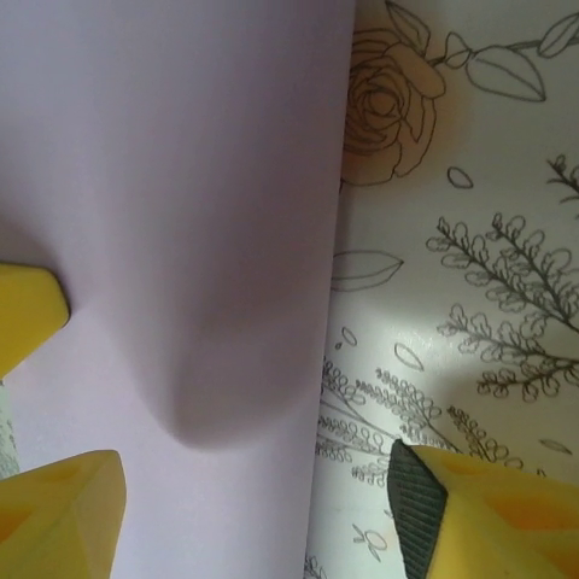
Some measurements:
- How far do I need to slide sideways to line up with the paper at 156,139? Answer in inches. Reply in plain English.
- Centering the tool tip on the paper at 156,139 calls for a sideways translation of 0.8 inches left.
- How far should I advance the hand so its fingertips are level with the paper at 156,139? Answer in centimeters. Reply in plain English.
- In the pointing direction, the distance still to close between the jaws and the paper at 156,139 is 2.6 centimeters.
